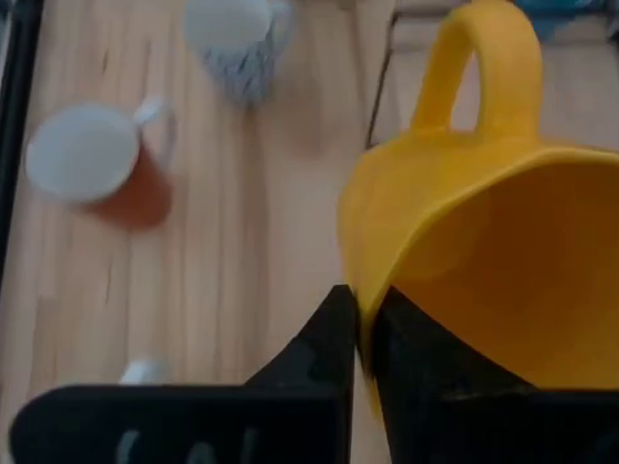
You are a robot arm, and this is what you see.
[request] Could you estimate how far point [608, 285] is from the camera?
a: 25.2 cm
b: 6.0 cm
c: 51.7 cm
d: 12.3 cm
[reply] d
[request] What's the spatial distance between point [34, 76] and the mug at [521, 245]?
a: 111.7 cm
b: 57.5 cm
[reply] b
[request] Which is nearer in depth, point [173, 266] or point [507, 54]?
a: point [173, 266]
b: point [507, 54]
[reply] b
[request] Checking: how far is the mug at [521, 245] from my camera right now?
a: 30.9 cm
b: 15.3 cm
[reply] b
